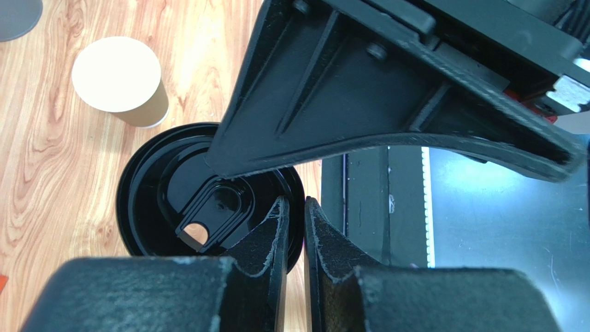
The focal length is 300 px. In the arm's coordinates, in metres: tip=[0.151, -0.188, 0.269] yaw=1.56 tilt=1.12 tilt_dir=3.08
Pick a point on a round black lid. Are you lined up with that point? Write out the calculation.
Round black lid: pixel (159, 200)
Going straight down, the gripper lands at: (275, 229)
Gap right in the image ≈ -0.073 m
Gap up in the image ≈ 0.003 m
Image right, in the arm's axes = (cos(yaw), sin(yaw)) = (cos(1.56), sin(1.56)) = (0.011, 1.000)
Image up, in the arm's axes = (-sin(yaw), cos(yaw)) = (-1.000, 0.011)
Move = gap right × image right + gap up × image up = -0.073 × (0.011, 1.000) + 0.003 × (-1.000, 0.011) = (-0.004, -0.073) m
New position = tip + move = (0.151, -0.188) + (-0.004, -0.073) = (0.147, -0.261) m
Distance to move = √((-0.004)² + (-0.073)²) = 0.073 m
Lined up (within 0.02 m)? 0.073 ≥ 0.02, so no
